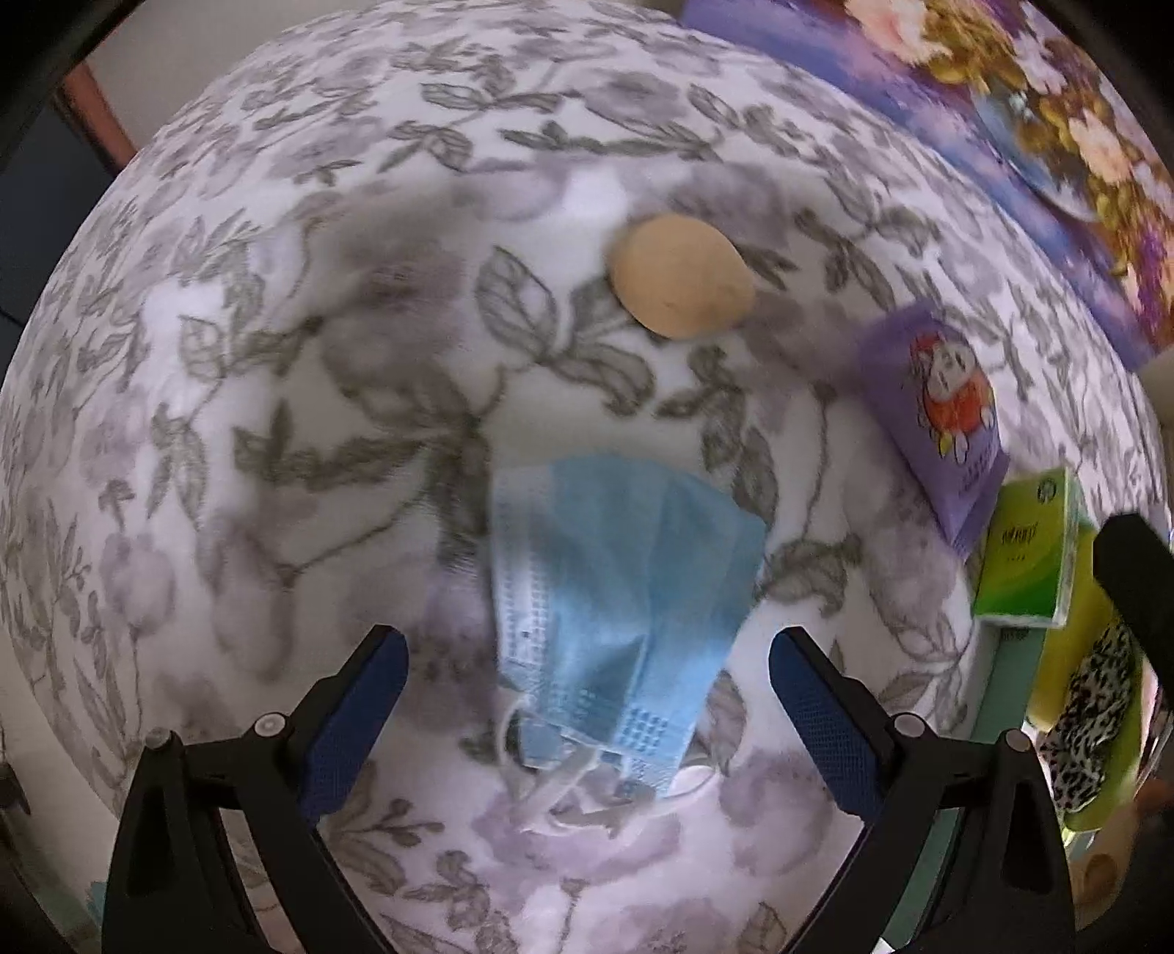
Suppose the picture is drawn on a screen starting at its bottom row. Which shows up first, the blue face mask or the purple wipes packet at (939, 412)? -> the blue face mask
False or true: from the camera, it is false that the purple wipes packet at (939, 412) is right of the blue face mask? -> false
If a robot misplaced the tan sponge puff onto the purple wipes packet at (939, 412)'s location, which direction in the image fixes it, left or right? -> left
